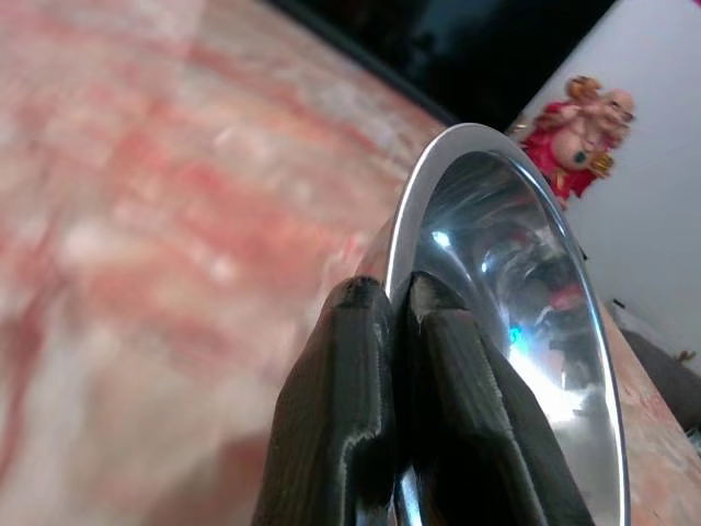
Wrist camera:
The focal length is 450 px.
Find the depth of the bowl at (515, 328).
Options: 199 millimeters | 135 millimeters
199 millimeters
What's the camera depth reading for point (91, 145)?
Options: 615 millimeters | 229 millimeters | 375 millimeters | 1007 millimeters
229 millimeters
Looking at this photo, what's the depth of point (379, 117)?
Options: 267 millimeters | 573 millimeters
573 millimeters
